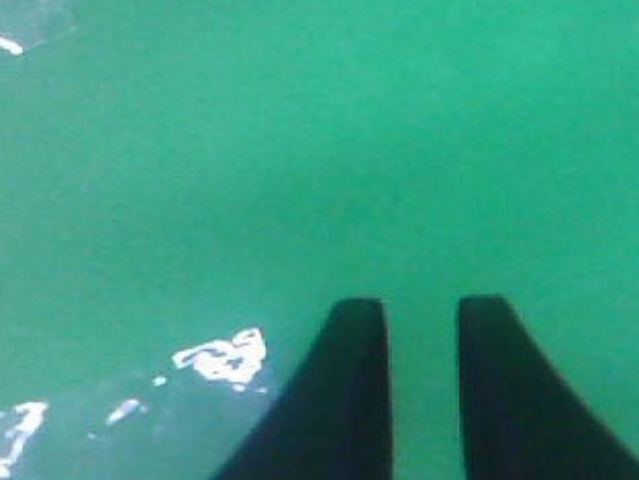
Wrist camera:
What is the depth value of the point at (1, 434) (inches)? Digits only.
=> 10.2
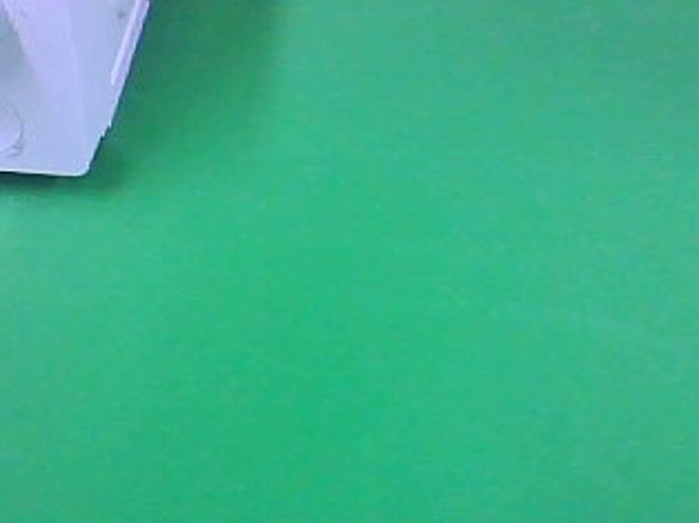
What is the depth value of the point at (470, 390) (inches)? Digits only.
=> 18.1
